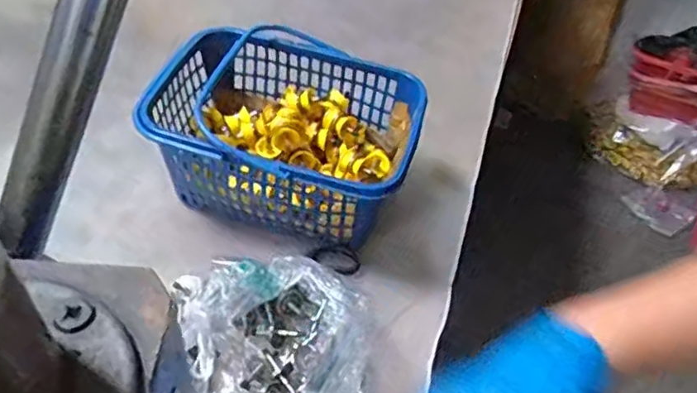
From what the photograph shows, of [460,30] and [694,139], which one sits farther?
[694,139]

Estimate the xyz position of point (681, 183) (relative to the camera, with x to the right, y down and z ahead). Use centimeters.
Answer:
(81.5, -3.2, 153.6)

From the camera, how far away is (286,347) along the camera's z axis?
512 millimetres

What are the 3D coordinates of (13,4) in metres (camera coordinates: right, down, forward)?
(-0.425, -0.244, 0.786)

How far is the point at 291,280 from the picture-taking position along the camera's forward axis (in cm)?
51.5

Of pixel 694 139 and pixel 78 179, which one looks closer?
pixel 78 179

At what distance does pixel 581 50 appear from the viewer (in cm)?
152.0

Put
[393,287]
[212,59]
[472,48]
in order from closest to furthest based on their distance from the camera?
[393,287], [212,59], [472,48]

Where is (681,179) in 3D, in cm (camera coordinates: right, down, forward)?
(81.3, -4.2, 153.2)

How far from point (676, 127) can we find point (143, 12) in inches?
49.28

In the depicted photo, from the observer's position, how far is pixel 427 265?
0.599 metres

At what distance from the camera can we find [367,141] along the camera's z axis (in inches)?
25.57

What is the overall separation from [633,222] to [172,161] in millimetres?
1214

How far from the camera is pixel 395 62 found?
819 millimetres

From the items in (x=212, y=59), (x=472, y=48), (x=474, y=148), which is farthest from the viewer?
(x=472, y=48)

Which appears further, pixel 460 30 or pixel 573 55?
pixel 573 55

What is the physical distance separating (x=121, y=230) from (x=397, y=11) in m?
0.479

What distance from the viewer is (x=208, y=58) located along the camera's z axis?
0.646 m

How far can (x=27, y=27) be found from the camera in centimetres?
77.1

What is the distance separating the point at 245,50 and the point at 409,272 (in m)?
0.277

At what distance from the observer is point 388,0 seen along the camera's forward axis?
0.875 metres

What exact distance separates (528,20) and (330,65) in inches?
39.31

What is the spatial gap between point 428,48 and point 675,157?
3.210 feet
